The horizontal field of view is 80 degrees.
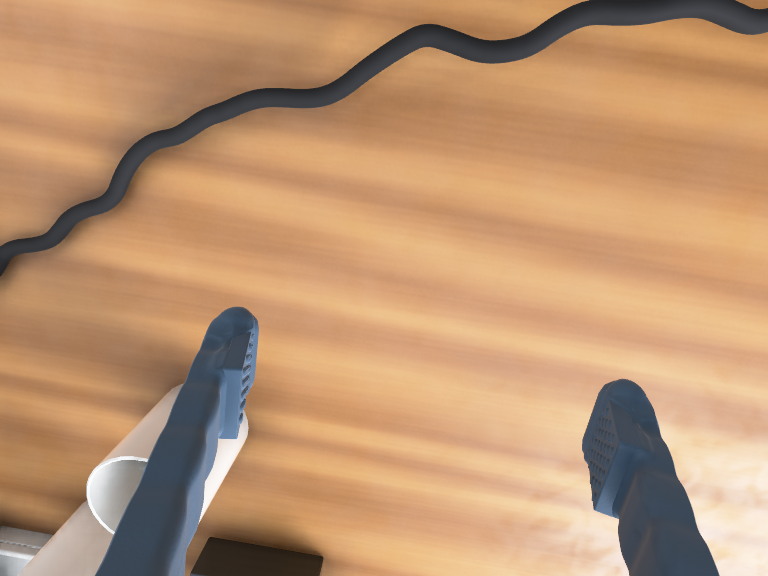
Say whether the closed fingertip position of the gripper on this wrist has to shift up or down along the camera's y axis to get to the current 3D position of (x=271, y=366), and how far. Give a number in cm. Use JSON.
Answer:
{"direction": "down", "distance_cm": 2.2}

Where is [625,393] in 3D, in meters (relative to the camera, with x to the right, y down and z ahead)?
(0.081, 0.035, 0.153)

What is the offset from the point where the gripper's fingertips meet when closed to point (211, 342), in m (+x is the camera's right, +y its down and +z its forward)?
(-0.071, -0.017, -0.022)

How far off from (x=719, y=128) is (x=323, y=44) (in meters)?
0.228

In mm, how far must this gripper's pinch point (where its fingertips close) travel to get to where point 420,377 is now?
154

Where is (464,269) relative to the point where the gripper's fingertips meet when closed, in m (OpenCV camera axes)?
(0.038, -0.046, 0.122)

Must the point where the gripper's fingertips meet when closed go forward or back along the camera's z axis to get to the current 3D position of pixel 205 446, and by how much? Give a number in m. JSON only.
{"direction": "back", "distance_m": 0.066}

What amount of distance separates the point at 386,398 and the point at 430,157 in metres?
0.171

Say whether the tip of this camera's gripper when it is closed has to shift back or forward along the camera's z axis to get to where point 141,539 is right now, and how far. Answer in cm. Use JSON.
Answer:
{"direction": "back", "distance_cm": 9.4}

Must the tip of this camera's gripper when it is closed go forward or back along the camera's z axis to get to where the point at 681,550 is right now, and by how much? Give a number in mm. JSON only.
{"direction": "back", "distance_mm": 77}

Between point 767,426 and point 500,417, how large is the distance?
0.595ft

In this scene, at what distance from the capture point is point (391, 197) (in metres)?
0.284

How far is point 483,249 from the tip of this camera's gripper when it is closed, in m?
0.140

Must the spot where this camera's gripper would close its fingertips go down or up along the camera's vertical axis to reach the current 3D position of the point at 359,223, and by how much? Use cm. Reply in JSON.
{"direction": "up", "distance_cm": 7.6}

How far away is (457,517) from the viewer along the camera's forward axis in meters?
0.362

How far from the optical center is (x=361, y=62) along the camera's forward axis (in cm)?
23.4

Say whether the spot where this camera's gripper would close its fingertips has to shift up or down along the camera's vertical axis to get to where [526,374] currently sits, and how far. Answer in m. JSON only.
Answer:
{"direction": "down", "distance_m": 0.026}

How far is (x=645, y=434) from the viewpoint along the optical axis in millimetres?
137

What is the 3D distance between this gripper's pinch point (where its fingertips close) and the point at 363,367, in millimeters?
156

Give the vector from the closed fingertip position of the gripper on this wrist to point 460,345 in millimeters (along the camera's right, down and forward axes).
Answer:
(38, 5, 140)
